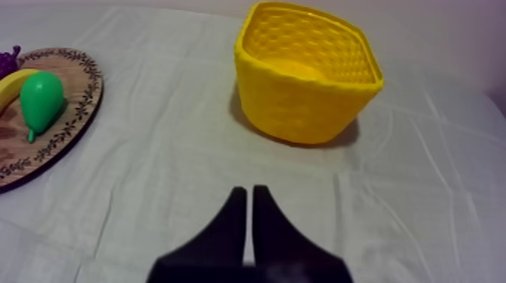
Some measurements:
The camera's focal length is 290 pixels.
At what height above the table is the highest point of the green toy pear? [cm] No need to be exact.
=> 6 centimetres
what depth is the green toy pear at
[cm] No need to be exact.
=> 29 centimetres
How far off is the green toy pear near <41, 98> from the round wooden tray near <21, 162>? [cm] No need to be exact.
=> 8 centimetres
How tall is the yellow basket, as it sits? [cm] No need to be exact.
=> 11 centimetres
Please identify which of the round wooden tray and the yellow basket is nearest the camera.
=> The round wooden tray
